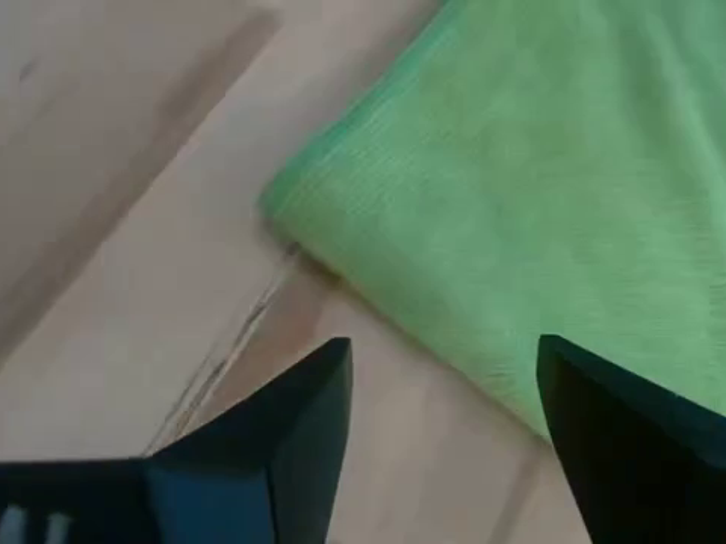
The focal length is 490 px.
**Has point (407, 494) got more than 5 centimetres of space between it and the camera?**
yep

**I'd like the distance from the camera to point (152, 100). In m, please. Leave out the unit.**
0.143

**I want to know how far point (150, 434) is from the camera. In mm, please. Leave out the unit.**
123

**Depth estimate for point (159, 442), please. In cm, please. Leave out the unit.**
12.2

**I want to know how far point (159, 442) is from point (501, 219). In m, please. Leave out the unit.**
0.113

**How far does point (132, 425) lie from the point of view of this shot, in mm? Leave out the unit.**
122

